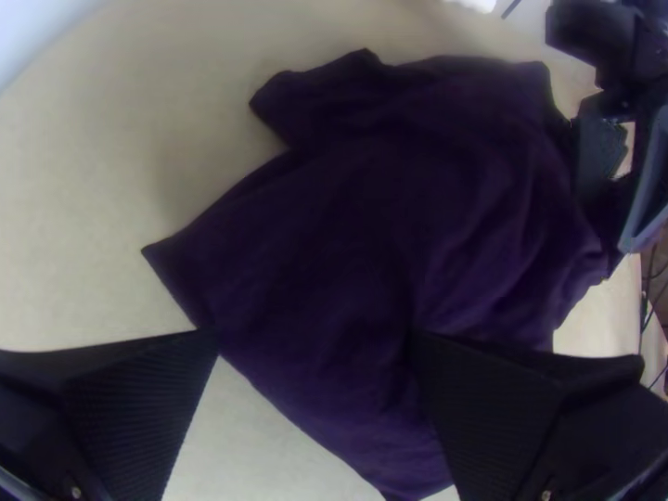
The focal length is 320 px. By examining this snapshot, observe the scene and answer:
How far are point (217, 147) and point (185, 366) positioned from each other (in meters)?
0.134

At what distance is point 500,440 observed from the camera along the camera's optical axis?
0.055 metres

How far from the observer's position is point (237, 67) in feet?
0.640

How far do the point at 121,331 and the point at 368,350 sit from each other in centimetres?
12.0

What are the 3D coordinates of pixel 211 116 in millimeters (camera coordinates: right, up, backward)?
(-75, 85, -178)

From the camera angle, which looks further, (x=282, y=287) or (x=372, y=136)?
(x=372, y=136)

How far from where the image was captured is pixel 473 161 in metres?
0.155

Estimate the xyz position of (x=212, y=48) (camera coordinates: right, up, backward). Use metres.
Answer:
(-0.088, 0.154, -0.194)

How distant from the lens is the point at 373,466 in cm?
11.9

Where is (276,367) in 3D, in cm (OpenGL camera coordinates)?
(-2.0, -4.3, -11.0)

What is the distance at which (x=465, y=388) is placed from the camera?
0.236 feet

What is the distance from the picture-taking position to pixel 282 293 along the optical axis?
0.389 feet

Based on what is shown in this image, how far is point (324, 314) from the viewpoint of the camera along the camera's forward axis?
0.387 feet

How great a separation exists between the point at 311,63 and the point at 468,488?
26.1cm

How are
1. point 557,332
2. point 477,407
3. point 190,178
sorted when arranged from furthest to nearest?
1. point 557,332
2. point 190,178
3. point 477,407

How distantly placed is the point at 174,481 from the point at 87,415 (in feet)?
0.401

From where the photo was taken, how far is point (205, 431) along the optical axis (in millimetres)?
130

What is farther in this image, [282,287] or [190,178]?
[190,178]

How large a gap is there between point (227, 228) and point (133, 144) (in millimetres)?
100

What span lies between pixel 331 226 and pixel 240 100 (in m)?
0.120

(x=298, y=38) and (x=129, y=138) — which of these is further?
(x=298, y=38)

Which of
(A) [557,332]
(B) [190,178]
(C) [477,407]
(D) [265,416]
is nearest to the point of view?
(C) [477,407]

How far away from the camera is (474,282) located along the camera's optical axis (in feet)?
0.444
